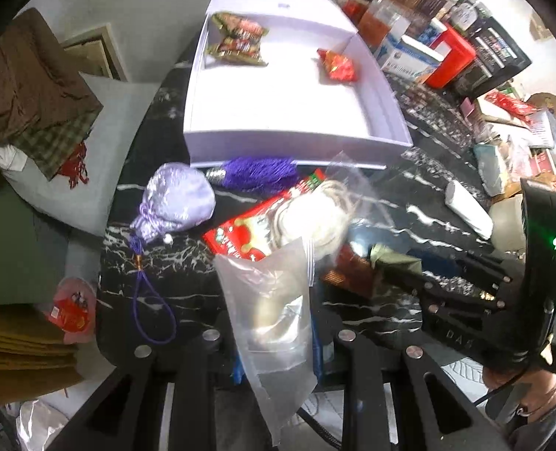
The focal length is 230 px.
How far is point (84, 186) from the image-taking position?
425mm

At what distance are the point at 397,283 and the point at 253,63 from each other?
11.82 inches

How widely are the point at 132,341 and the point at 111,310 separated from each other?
0.121 feet

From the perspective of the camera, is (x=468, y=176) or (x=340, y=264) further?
(x=468, y=176)

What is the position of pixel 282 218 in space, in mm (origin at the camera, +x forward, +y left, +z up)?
(188, -4, 6)

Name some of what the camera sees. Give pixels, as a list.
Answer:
- clear zip bag [274, 316]

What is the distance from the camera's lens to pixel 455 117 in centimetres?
34.2

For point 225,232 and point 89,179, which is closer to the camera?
point 225,232

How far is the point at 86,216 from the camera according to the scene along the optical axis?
1.367 ft

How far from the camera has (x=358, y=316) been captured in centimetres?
21.0

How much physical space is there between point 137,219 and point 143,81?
2.863 ft

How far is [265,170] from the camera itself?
0.21 metres

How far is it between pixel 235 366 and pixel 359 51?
1.230 feet

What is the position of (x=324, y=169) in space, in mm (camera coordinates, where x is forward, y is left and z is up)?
(229, -48, 59)

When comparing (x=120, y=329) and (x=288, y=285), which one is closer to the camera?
(x=288, y=285)

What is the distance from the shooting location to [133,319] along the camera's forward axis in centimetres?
16.7

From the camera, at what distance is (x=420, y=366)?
0.174 feet

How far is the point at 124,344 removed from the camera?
0.16m
